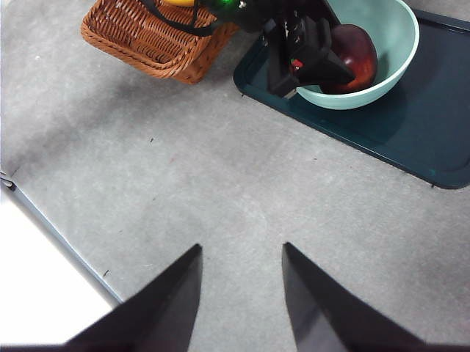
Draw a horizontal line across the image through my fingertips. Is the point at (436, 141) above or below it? Above.
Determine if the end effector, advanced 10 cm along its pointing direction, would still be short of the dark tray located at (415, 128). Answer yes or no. Yes.
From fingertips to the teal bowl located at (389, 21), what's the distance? ~28.7 cm.
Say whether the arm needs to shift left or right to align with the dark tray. Right.
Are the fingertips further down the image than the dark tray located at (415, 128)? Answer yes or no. Yes.
